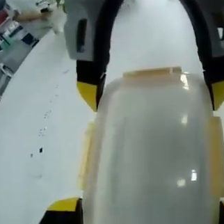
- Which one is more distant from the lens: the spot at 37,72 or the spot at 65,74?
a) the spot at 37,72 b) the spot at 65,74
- a) the spot at 37,72
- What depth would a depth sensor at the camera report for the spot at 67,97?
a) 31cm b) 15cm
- a) 31cm
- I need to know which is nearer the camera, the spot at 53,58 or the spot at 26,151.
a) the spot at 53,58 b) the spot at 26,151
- b) the spot at 26,151
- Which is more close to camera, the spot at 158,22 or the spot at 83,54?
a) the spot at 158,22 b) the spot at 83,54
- b) the spot at 83,54
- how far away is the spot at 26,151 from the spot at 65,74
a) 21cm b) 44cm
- a) 21cm
